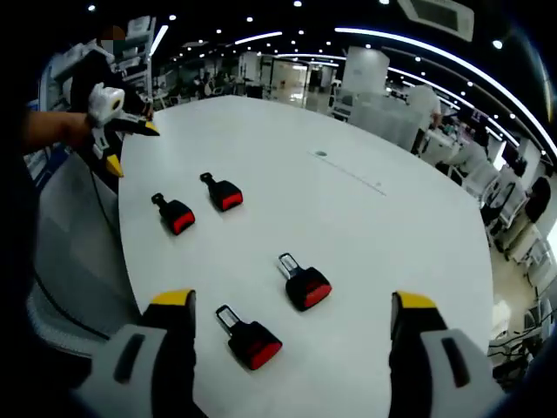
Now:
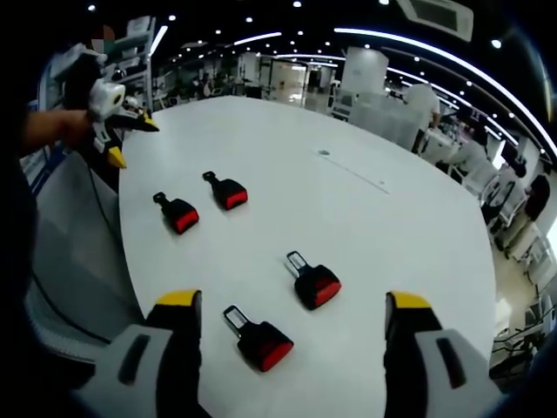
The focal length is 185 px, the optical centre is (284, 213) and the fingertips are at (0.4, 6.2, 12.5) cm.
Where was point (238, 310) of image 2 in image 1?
[230, 310]
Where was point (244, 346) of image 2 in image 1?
[235, 344]
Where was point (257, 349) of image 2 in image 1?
[246, 348]
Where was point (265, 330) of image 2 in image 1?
[254, 330]
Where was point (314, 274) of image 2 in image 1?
[305, 276]
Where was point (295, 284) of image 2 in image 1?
[286, 285]
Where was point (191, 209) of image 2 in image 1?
[187, 210]
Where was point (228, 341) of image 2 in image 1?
[221, 340]
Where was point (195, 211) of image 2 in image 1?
[191, 212]
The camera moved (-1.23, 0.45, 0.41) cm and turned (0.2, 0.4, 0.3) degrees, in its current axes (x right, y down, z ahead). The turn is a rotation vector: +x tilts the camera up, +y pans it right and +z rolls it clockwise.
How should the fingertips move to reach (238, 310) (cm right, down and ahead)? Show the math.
In image 1: (230, 310)
Lens distortion: too large to triangulate
Depth ≈ 20.0 cm
Right of the camera ≈ -5.6 cm
Down from the camera ≈ 12.0 cm
From the fingertips = (right, down, depth) - fingertips = (-5.6, 12.0, 20.0) - (0.4, 6.2, 12.5) = (-6.0, 5.8, 7.5) cm
Between the fingers? no
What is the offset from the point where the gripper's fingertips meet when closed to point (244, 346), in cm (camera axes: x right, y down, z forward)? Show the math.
In image 1: (235, 344)
Lens distortion: too large to triangulate
Depth ≈ 15.8 cm
Right of the camera ≈ -4.2 cm
Down from the camera ≈ 14.3 cm
From the fingertips = (right, down, depth) - fingertips = (-4.2, 14.3, 15.8) - (0.4, 6.2, 12.5) = (-4.6, 8.1, 3.3) cm
Between the fingers? no
